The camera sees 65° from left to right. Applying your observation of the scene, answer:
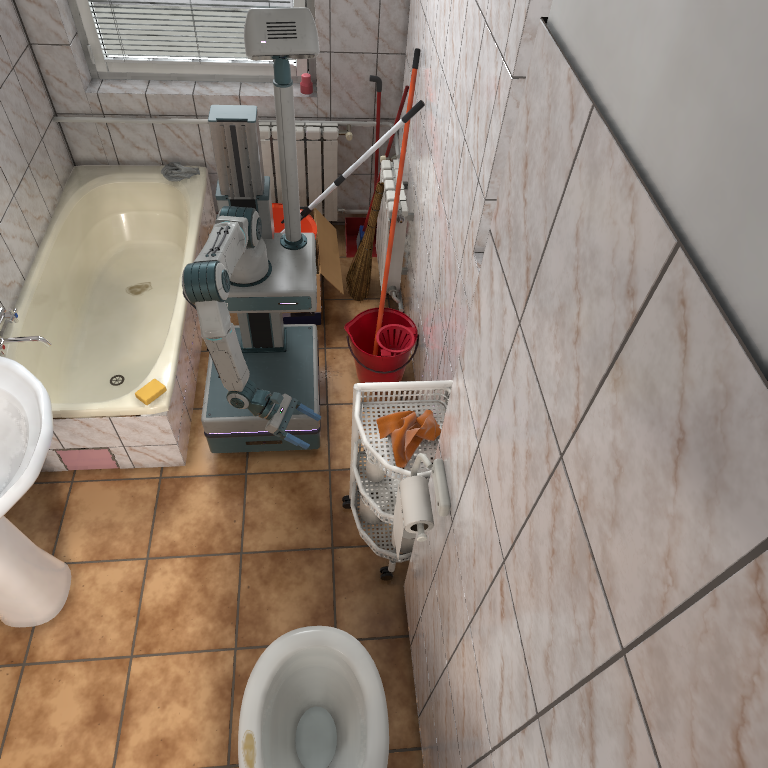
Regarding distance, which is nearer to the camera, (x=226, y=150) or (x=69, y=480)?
(x=226, y=150)

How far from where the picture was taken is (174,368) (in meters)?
2.201

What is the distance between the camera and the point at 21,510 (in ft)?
7.226

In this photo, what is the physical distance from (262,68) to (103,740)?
272.5cm

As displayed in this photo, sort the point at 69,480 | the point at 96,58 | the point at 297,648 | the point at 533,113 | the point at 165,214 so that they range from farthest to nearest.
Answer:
the point at 165,214 → the point at 96,58 → the point at 69,480 → the point at 297,648 → the point at 533,113

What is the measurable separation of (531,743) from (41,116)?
2.977 meters

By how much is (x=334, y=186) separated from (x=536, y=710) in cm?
214.9

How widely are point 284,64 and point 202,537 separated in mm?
1568

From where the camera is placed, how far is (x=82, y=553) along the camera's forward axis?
83.34 inches

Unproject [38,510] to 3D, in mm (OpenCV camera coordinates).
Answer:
(-1266, 463, 2207)

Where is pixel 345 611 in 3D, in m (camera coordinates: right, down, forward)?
(-0.131, 0.774, 2.048)

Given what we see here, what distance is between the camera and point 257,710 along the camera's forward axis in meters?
1.484

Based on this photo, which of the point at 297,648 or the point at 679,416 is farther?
the point at 297,648

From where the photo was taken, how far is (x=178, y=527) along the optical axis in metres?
2.199

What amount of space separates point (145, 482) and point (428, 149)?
1.646 m

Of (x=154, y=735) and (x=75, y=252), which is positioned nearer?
(x=154, y=735)

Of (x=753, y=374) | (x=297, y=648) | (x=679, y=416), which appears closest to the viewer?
(x=753, y=374)

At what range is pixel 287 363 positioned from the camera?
94.27 inches

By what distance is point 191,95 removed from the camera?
9.018 ft

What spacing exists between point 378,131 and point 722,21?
2.642 metres

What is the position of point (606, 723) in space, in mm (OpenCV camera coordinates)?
(217, 331, 587)

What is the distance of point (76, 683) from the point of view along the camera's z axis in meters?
1.861

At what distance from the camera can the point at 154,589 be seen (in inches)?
80.89
